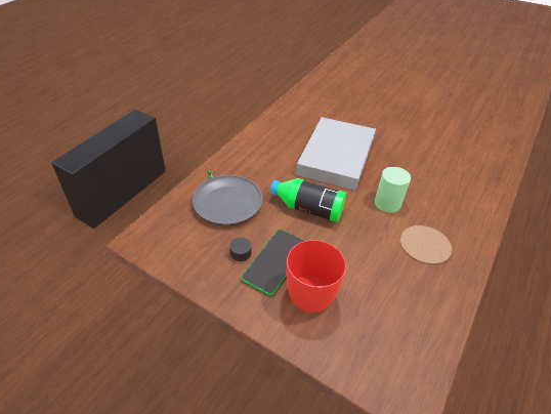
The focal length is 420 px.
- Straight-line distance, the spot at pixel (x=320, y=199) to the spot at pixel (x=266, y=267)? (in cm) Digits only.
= 18.4
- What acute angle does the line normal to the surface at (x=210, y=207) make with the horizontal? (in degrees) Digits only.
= 89
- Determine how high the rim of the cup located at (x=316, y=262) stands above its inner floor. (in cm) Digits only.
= 9.1
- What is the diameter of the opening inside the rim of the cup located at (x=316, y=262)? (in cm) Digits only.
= 9.6
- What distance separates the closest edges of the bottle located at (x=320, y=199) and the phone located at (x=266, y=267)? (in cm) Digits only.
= 5.9
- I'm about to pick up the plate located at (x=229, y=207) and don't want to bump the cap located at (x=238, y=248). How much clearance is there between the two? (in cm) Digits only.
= 4.5
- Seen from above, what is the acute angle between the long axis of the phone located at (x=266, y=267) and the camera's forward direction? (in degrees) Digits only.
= 28
